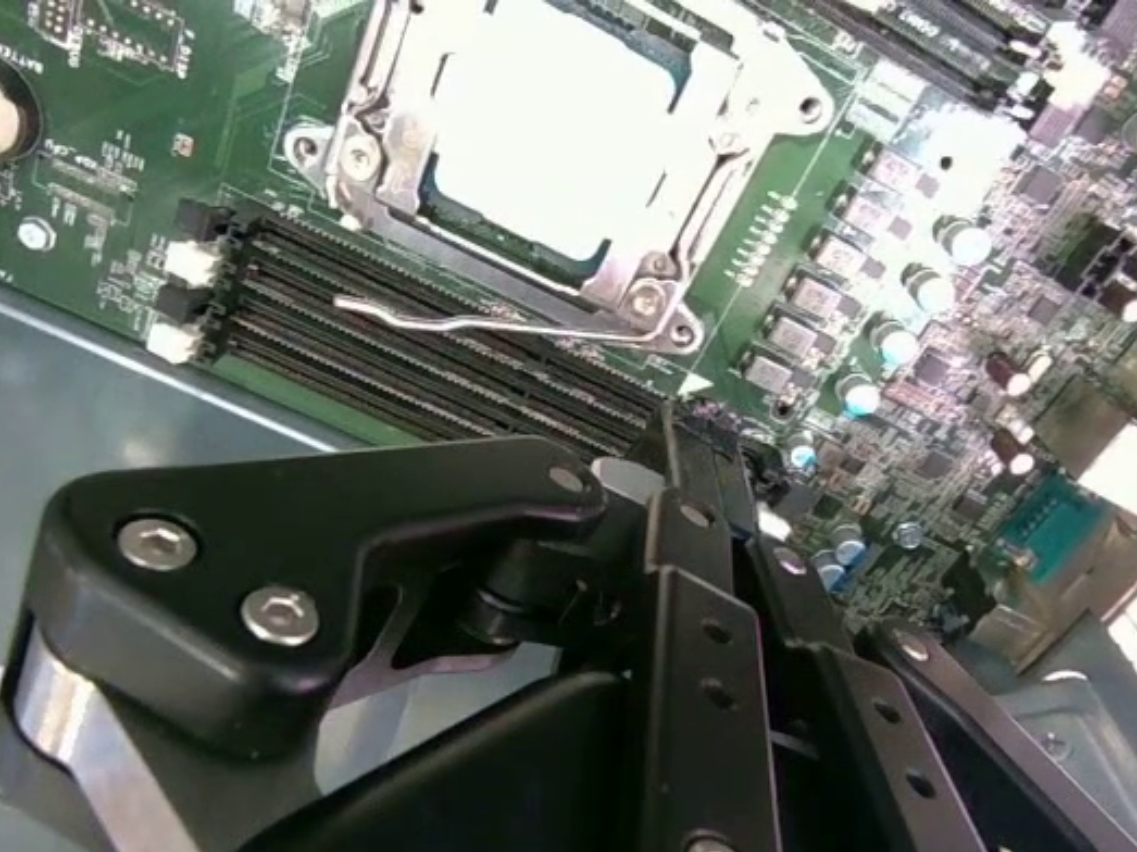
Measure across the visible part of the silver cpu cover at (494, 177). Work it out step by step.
True size ≈ 9.7 cm
Endpoints: (307, 177), (748, 177)
Apparent size = 748 - 307 = 441 px
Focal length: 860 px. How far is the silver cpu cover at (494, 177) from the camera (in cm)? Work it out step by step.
Distance from the camera = focal length * true size / apparent size = 860 * 9.7 / 441 = 18.9 cm
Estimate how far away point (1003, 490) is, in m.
0.23
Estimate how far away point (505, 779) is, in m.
0.07
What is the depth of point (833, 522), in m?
0.23
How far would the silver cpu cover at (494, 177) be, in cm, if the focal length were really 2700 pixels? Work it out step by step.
Distance from the camera = focal length * true size / apparent size = 2700 * 9.7 / 441 = 59.4 cm
